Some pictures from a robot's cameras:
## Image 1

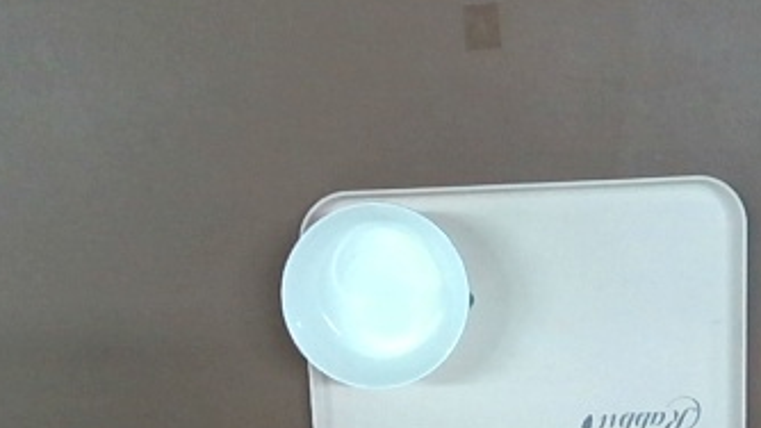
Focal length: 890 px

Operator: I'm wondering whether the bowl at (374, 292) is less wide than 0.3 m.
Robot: yes
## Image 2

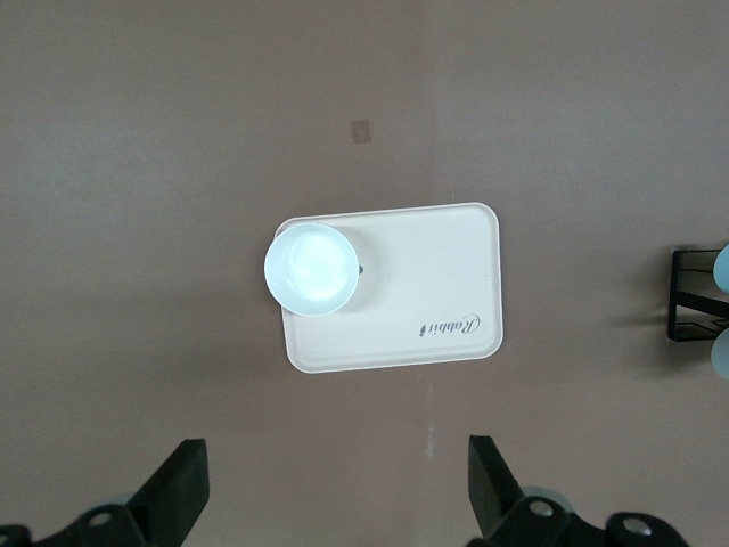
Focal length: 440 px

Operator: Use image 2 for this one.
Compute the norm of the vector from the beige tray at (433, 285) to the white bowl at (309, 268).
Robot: 0.173 m
